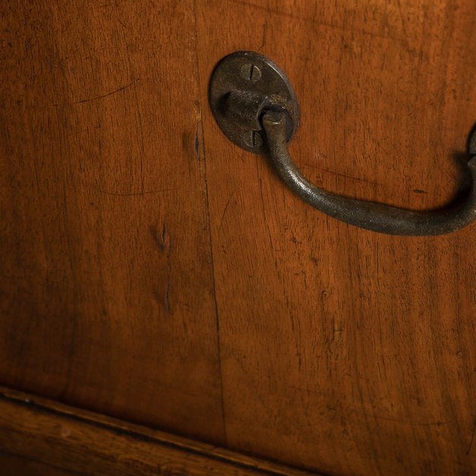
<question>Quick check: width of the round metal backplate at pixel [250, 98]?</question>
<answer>approximately 3.6 centimeters</answer>
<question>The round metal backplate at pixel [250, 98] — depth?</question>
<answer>approximately 45.4 centimeters</answer>
